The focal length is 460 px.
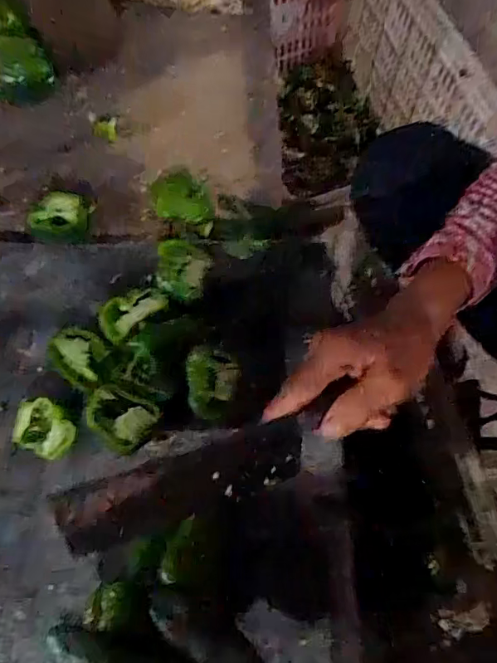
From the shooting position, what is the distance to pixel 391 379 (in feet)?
1.01

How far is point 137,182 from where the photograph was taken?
0.53m

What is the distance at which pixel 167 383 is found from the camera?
0.41m

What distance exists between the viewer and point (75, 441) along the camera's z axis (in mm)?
411

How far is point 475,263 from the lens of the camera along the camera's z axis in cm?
33.2

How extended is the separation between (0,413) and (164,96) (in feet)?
1.46

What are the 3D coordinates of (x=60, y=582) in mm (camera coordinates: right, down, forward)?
(-153, 204, 385)

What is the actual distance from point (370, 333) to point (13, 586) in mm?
350

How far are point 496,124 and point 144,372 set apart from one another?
0.66 metres

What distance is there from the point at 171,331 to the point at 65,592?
0.750 ft

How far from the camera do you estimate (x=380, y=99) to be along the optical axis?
922 millimetres

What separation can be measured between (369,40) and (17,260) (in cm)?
89.6

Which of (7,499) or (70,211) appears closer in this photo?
(7,499)

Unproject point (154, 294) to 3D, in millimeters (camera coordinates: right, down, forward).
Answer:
(-89, -36, 435)

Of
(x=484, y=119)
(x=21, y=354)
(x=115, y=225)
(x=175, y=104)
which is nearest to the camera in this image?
(x=21, y=354)

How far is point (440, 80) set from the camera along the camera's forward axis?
2.462 ft

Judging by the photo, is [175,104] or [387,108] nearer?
[175,104]

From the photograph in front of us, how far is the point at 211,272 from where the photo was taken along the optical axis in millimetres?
460

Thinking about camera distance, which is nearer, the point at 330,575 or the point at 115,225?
the point at 330,575

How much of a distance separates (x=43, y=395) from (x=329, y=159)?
737 mm

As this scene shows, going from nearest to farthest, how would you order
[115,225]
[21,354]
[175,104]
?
[21,354] < [115,225] < [175,104]

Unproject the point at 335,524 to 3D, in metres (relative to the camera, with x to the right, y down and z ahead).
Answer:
(0.075, 0.166, 0.405)

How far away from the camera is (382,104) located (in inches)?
36.41
